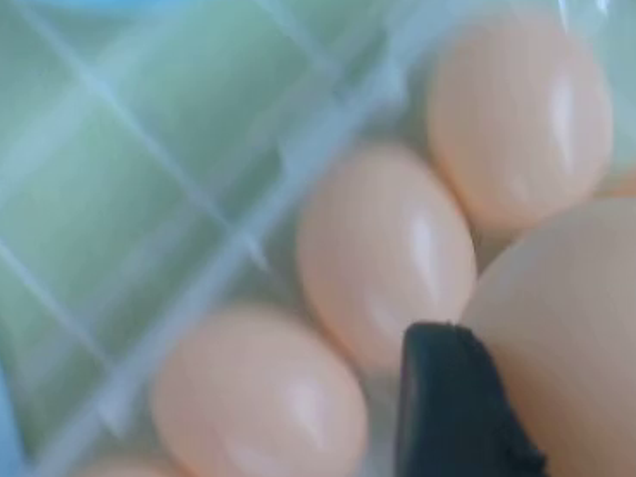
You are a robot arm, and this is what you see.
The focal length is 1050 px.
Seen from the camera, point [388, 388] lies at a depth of 28.0 cm.
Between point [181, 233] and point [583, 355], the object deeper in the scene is point [181, 233].
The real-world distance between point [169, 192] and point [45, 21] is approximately 5.9 cm.
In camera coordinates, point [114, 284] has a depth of 29.0 cm.
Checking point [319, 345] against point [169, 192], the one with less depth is point [319, 345].
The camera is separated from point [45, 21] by 28.8 cm.
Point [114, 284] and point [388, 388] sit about 8.0 cm from each other.
